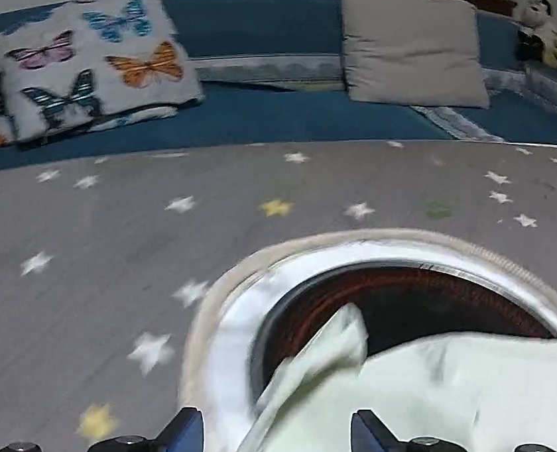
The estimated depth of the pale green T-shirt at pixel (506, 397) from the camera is 0.269 meters.
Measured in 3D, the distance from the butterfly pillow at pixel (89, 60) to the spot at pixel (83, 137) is 0.252 meters.
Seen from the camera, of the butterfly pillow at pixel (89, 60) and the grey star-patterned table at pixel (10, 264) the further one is the butterfly pillow.
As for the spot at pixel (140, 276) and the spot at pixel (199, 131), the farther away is the spot at pixel (199, 131).
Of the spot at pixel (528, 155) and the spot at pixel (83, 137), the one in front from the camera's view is the spot at pixel (528, 155).
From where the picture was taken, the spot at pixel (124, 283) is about 0.338 meters away.
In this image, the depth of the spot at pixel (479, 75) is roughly 1.813 meters.
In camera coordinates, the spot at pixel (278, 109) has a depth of 1.588 meters.
